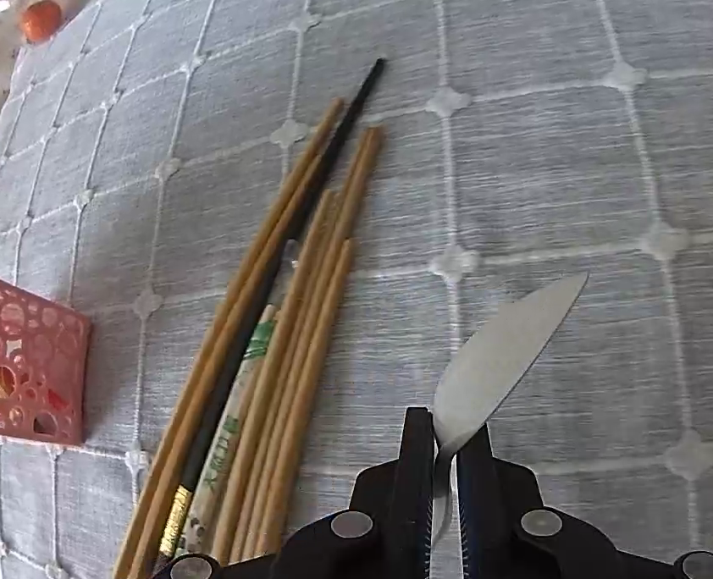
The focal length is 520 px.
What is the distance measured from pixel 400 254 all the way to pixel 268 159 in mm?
82

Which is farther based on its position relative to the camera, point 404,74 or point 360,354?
point 404,74

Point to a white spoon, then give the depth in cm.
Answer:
(512, 345), 10.8 cm

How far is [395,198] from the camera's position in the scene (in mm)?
194

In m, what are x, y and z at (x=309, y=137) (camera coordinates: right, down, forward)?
(-0.022, -0.065, 0.220)

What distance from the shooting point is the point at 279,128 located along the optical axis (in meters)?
0.228

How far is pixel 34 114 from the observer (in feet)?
1.147

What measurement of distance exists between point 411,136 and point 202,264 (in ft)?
0.345

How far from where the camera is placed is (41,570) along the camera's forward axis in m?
0.223

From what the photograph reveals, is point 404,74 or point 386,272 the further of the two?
point 404,74

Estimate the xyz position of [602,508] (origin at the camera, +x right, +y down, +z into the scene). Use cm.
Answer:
(7.1, 6.6, 13.3)

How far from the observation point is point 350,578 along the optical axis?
0.231ft

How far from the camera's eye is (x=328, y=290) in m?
0.190

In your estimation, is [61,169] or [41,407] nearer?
[41,407]

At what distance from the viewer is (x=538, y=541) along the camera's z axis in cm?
6.9

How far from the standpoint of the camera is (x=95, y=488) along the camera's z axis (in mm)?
218

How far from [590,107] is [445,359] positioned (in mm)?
108

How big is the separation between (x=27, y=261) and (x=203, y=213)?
158 millimetres
